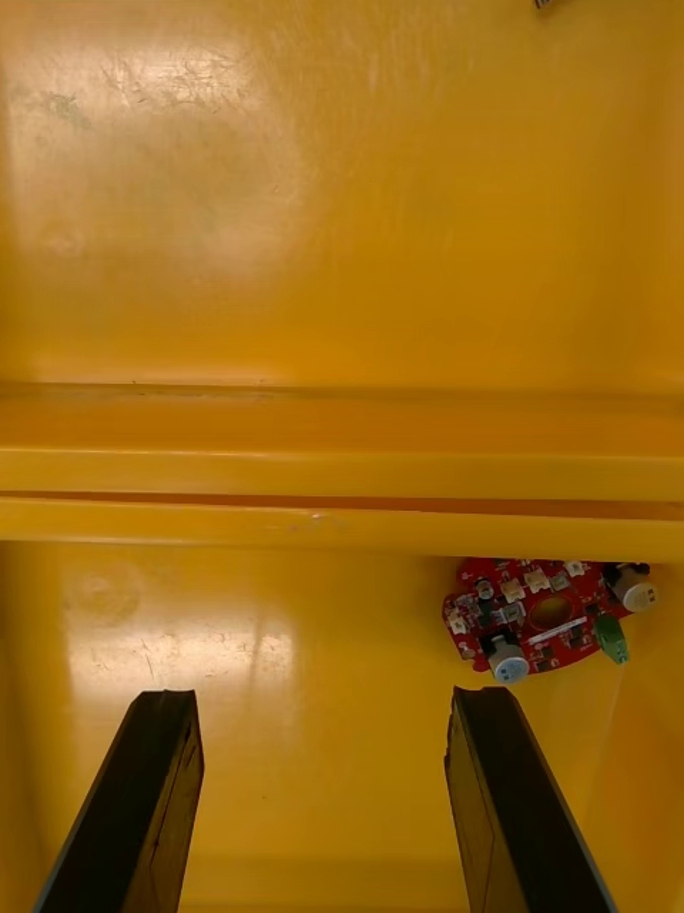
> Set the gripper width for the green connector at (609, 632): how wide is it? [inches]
0.4 in
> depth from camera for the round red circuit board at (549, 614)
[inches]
10.1 in
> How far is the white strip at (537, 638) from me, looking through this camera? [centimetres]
25.9 cm
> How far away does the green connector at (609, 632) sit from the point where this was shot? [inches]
9.9 in
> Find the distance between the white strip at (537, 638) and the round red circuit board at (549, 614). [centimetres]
1.3 cm
